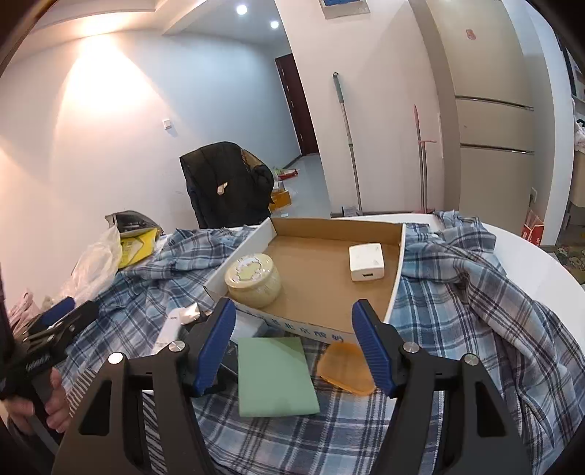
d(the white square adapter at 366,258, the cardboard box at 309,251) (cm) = 10.3
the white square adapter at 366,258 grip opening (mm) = 45
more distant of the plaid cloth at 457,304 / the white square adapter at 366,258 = white square adapter
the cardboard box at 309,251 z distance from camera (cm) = 36.1
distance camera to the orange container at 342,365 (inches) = 7.2
